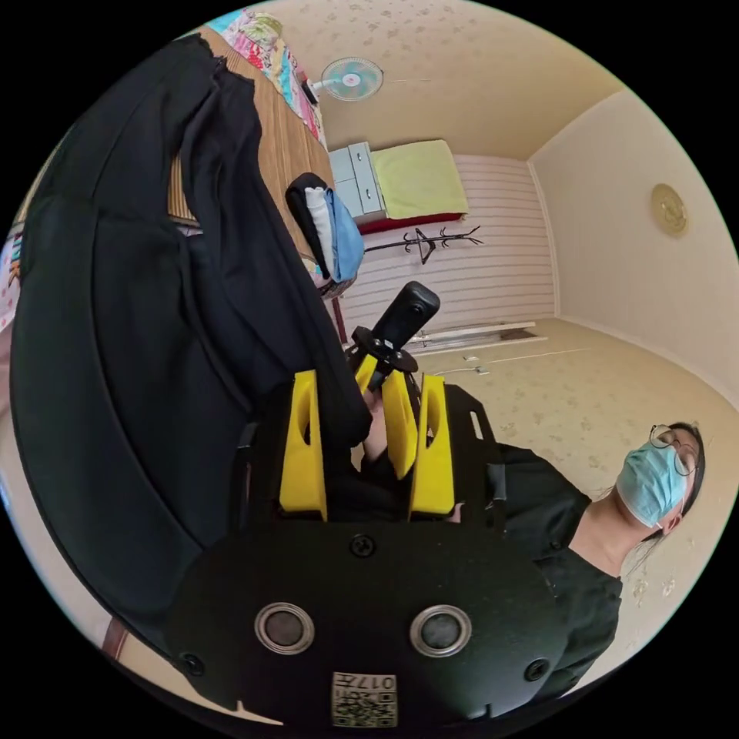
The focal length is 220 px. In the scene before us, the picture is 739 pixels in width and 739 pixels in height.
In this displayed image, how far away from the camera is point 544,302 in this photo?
7.338 ft

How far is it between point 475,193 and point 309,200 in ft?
8.208

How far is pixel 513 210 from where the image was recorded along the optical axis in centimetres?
182.7

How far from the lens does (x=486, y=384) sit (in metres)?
1.109

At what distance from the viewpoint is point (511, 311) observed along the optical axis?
2345 millimetres

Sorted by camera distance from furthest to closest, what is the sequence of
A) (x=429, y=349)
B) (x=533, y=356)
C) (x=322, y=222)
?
(x=429, y=349) → (x=533, y=356) → (x=322, y=222)

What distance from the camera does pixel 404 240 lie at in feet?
6.927

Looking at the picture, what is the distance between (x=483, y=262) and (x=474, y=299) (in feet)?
1.543

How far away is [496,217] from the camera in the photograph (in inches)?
74.92

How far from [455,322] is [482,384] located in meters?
1.587

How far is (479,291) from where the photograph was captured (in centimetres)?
231.1

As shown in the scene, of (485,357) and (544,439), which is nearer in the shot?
(544,439)

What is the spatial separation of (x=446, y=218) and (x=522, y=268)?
3.748 ft

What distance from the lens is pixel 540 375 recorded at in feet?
3.480

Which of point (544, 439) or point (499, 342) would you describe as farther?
point (499, 342)

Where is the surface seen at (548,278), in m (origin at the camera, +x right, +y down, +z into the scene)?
(2.300, -1.306, 2.107)

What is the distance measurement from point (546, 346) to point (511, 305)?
115.7 cm

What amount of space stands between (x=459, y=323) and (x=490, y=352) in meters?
1.067

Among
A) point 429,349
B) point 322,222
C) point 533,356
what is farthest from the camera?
point 429,349

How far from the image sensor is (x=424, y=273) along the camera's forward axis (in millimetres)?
2304

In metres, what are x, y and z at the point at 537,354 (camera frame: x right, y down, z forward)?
(1.220, -0.172, 1.332)

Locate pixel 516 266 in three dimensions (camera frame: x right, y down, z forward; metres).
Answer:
(1.762, -1.370, 2.125)
